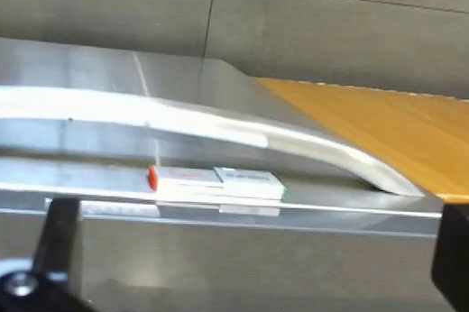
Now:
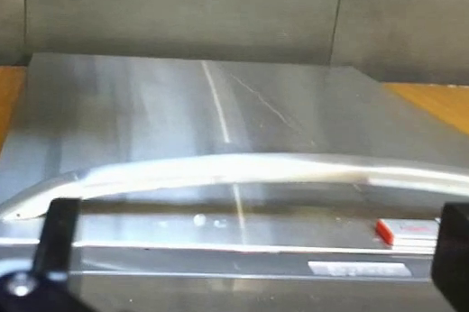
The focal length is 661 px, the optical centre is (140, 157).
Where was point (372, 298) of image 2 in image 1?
[113, 239]
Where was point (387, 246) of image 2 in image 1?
[151, 190]
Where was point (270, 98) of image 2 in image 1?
[115, 74]
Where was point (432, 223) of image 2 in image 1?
[209, 171]
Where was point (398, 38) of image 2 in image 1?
[273, 35]
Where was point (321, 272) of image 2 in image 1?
hidden
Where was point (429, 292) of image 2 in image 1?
[178, 235]
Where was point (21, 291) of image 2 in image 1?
on the gripper
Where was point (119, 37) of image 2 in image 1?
out of view
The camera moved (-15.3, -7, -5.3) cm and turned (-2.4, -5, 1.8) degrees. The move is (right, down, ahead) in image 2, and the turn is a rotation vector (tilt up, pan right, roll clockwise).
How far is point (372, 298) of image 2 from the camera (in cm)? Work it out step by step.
Match in image 1: (113, 239)
Lens distortion: small
Without the rotation = (113, 239) rotated by (2.4, 5, -1.8) degrees = (173, 211)
Parallax in x = 173 − 372 = -199 px
Pixels from centre = 173 − 140 = 33 px
Depth = (focal length × move right − pixels from centre × move ahead) ÷ parallax = (661 × (-15.3) − 33 × (-5.3)) ÷ (-199) = (-10113.3 − (-174.9)) ÷ (-199) = -9938.4 ÷ (-199) = 49.9 cm
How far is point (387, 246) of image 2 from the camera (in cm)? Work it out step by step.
Match in image 1: (151, 190)
Lens distortion: small
Without the rotation = (151, 190) rotated by (2.4, 5, -1.8) degrees = (209, 161)
Parallax in x = 209 − 387 = -178 px
Pixels from centre = 209 − 140 = 69 px
Depth = (focal length × move right − pixels from centre × move ahead) ÷ parallax = (661 × (-15.3) − 69 × (-5.3)) ÷ (-178) = (-10113.3 − (-365.7)) ÷ (-178) = -9747.6 ÷ (-178) = 54.8 cm
